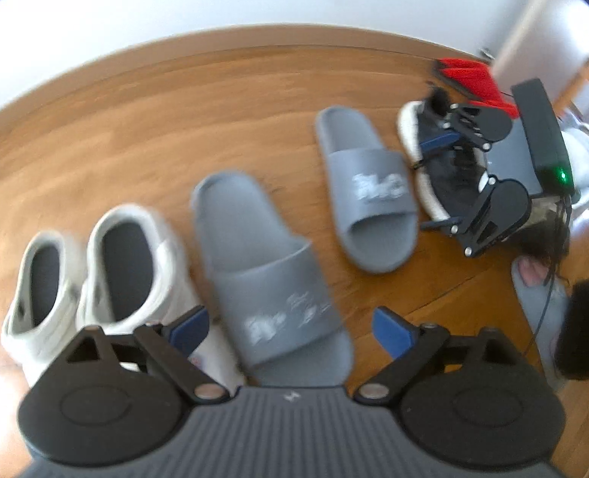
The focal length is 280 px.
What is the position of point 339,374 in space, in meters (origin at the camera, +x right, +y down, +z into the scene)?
(0.037, 0.108, 0.203)

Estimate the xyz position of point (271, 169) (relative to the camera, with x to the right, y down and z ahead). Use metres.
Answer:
(-0.026, -0.080, 0.313)

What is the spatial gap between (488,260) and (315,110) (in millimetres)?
318

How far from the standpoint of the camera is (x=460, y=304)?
0.888ft

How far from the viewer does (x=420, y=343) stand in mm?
80

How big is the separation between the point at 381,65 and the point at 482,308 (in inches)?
19.24

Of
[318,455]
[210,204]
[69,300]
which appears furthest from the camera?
[210,204]

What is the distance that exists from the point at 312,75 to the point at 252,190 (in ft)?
0.950

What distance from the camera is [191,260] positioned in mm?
253

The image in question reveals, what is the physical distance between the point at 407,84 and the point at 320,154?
0.304 m

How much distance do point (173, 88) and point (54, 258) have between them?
0.320m

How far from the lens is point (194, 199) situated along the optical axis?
244mm

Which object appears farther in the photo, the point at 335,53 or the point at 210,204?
the point at 335,53

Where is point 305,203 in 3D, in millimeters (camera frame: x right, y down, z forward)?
(12, -39, 299)

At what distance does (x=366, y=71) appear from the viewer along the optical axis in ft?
1.483

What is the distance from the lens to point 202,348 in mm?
154

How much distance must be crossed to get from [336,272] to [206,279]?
0.410 feet

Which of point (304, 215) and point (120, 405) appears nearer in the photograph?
point (120, 405)

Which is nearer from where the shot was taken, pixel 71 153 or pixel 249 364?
pixel 249 364

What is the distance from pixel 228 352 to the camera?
0.183 m

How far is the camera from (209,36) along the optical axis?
1.323 ft

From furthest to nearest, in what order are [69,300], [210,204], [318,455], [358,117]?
[358,117], [210,204], [69,300], [318,455]

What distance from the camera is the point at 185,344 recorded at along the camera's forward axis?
0.100 m
